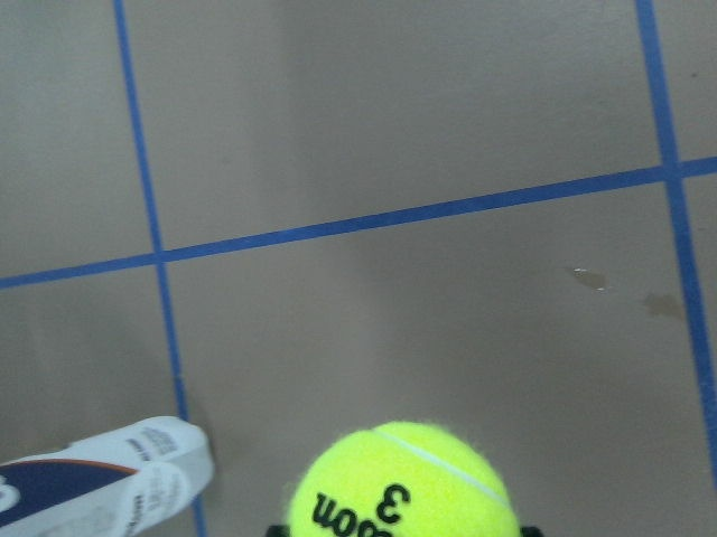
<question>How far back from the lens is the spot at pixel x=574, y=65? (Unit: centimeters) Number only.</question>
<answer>32.8</answer>
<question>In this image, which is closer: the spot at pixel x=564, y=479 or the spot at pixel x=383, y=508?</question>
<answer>spot at pixel x=383, y=508</answer>
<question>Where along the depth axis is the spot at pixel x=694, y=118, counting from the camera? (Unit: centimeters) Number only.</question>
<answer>31.0</answer>
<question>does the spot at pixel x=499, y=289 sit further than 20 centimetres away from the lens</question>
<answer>yes</answer>
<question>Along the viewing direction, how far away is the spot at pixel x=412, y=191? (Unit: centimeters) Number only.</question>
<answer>36.1</answer>
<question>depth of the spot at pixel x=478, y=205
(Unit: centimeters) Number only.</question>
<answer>34.9</answer>
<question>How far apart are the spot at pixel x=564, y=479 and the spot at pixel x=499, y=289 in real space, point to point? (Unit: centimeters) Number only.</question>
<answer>13.1</answer>
